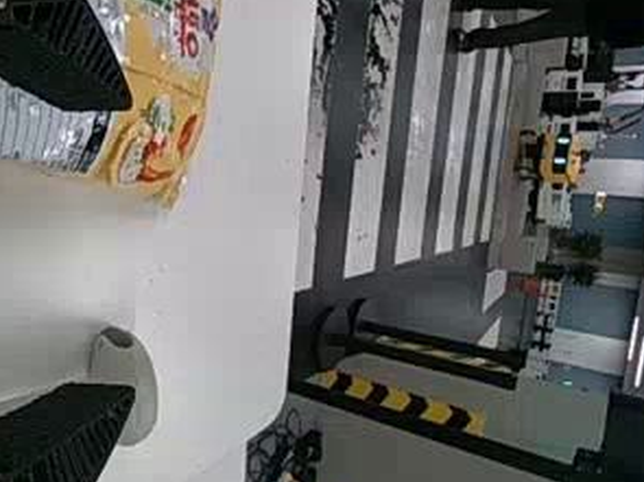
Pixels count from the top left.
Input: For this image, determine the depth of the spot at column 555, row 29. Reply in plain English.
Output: The depth at the spot at column 555, row 29 is 3.31 m.
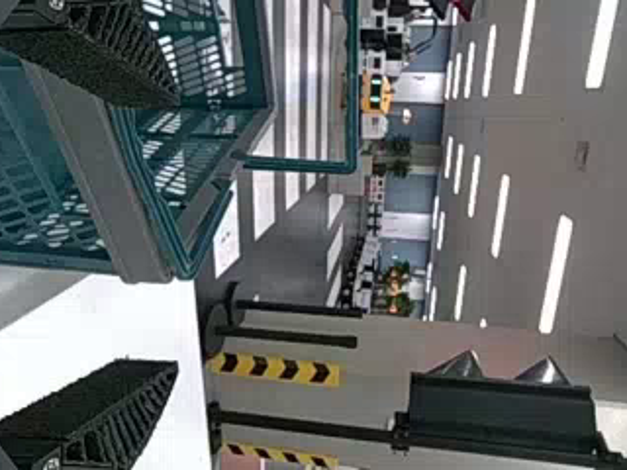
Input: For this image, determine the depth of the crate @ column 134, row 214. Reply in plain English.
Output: The depth at the crate @ column 134, row 214 is 0.26 m.
